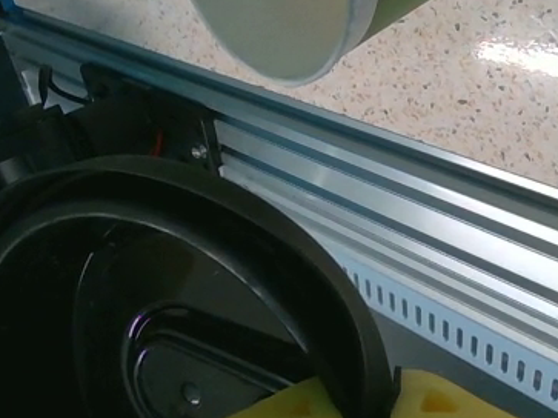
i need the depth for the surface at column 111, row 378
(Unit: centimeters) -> 13.2
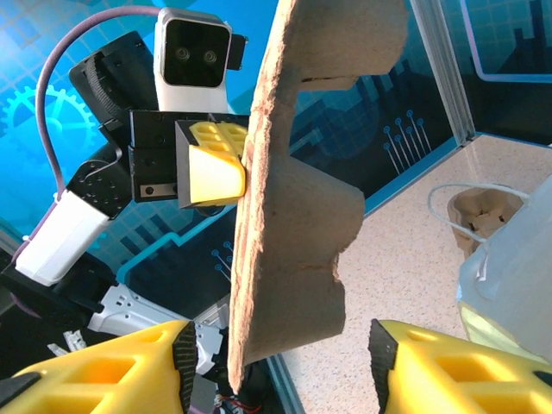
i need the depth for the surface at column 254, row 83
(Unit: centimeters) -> 71.7
